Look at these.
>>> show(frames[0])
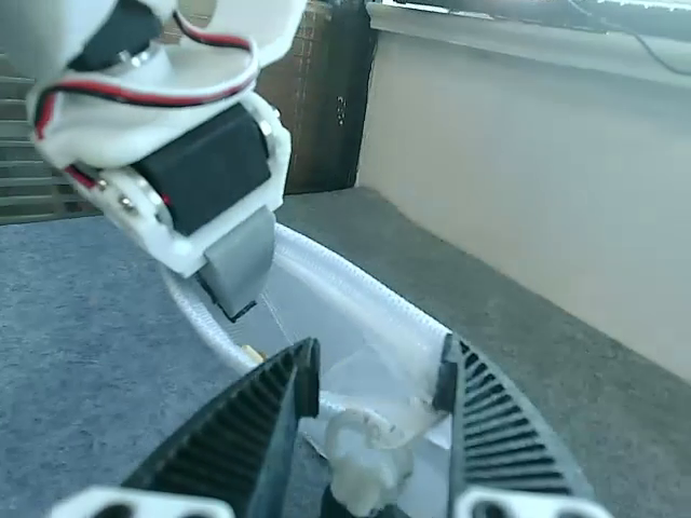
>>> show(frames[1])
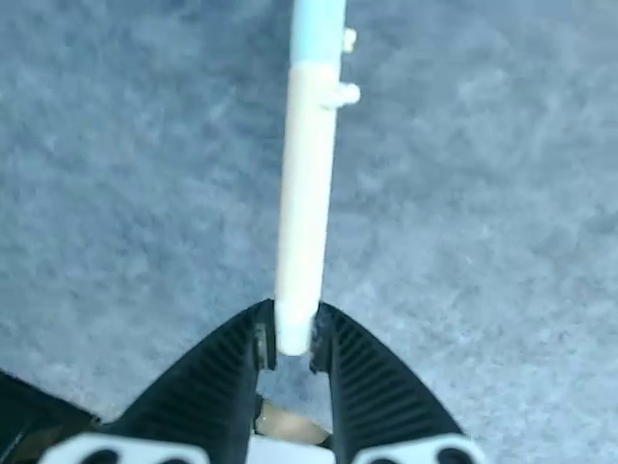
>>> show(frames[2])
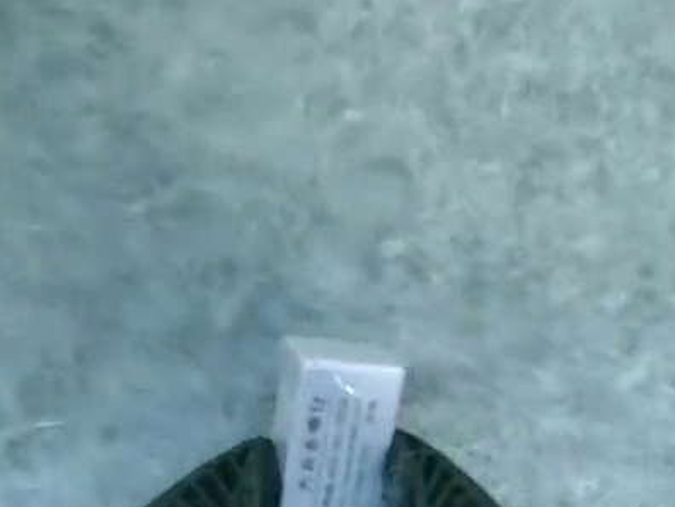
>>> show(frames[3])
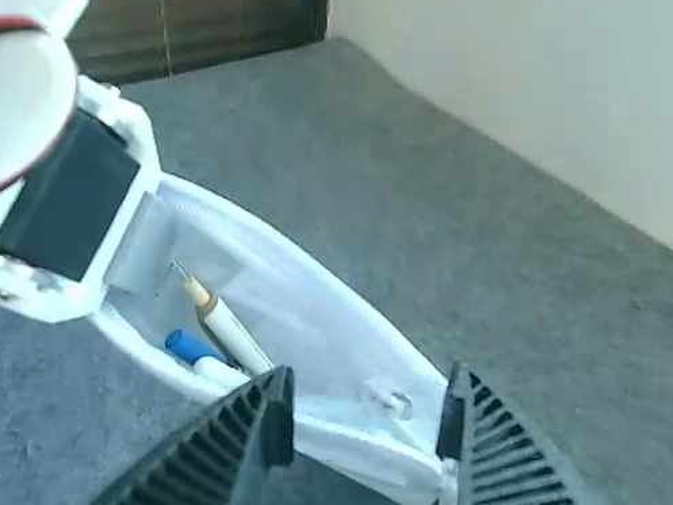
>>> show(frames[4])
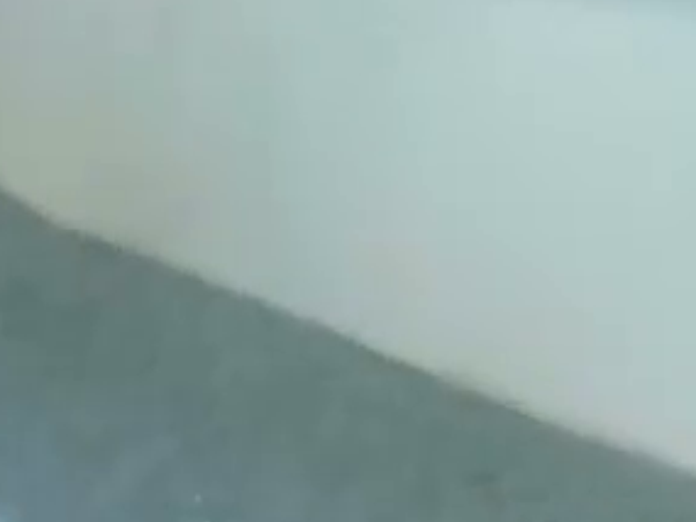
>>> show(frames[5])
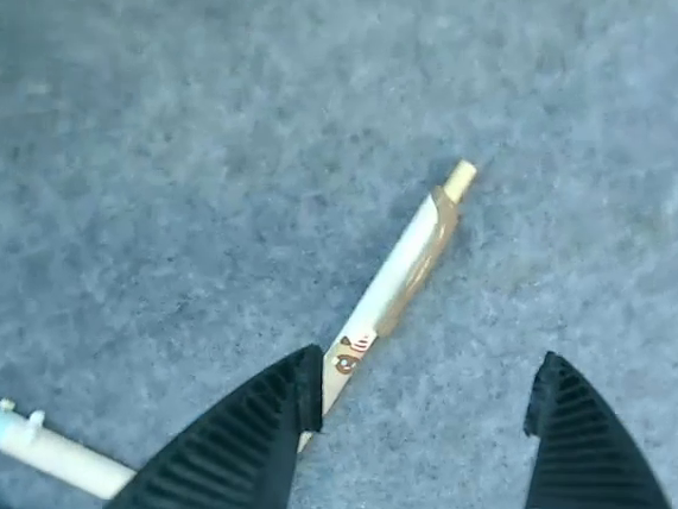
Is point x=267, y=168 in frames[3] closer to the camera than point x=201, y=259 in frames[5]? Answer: nope
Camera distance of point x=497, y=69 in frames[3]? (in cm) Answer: 54 centimetres
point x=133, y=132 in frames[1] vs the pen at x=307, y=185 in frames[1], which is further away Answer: point x=133, y=132 in frames[1]
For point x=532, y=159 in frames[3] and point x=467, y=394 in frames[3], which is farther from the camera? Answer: point x=532, y=159 in frames[3]
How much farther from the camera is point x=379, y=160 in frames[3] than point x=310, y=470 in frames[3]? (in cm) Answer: 21 centimetres
